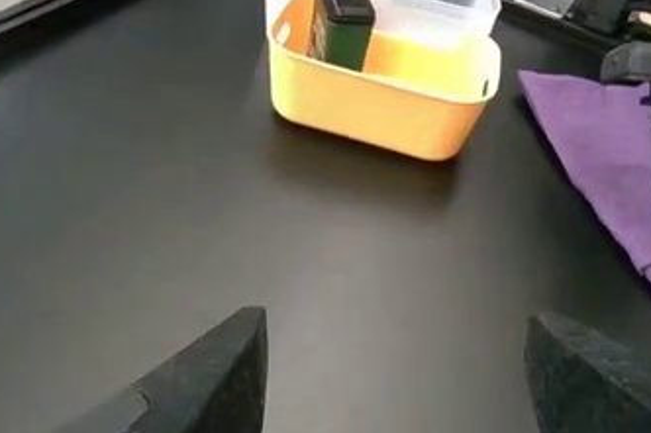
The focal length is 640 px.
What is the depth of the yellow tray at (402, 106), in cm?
39.8
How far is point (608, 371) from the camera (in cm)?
7.9
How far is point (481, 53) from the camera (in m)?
0.46
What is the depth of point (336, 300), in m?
0.35
